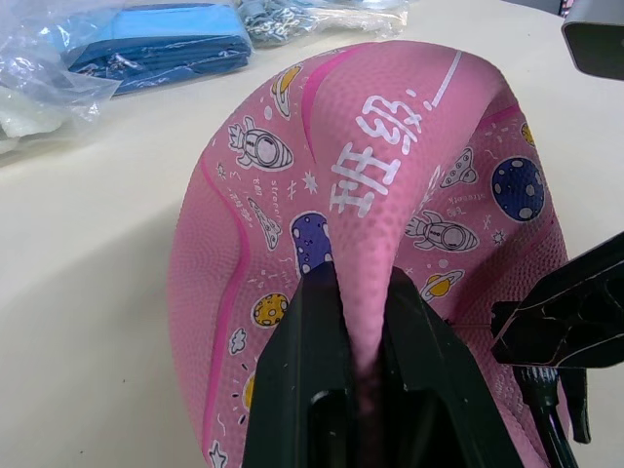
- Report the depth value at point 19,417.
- around 18.4 centimeters
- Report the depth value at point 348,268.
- around 6.5 centimeters
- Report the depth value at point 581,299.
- around 10.6 centimeters
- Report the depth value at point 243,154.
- around 12.0 centimeters
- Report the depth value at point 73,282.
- around 23.4 centimeters
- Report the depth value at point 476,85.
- around 10.2 centimeters
